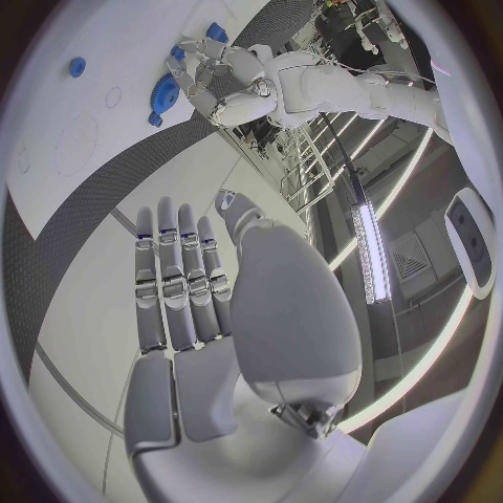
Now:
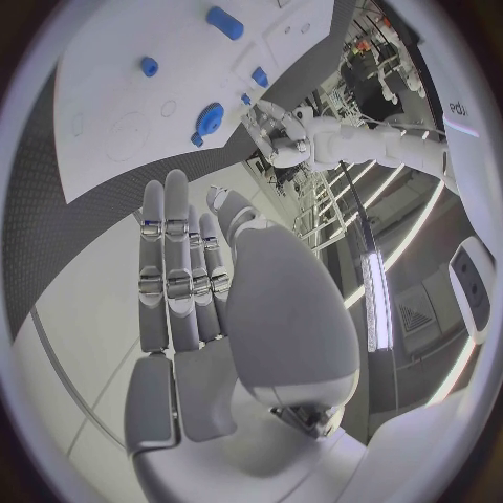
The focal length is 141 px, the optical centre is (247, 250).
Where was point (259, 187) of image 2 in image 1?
[239, 154]
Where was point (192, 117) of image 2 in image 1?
[144, 97]
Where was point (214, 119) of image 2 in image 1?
[170, 92]
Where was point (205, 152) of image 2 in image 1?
[170, 130]
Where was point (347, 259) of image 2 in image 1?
[337, 212]
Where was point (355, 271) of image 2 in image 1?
[347, 224]
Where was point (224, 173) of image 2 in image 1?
[201, 148]
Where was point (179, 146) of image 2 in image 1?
[137, 132]
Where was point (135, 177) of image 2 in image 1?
[96, 182]
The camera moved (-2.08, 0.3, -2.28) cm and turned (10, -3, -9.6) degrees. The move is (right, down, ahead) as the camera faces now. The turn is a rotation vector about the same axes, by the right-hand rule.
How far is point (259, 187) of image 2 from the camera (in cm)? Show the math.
Match in image 1: (239, 154)
Lens distortion: too large to triangulate
Depth ≈ 124.3 cm
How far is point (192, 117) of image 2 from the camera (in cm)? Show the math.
Match in image 1: (144, 97)
Lens distortion: too large to triangulate
Depth ≈ 18.4 cm
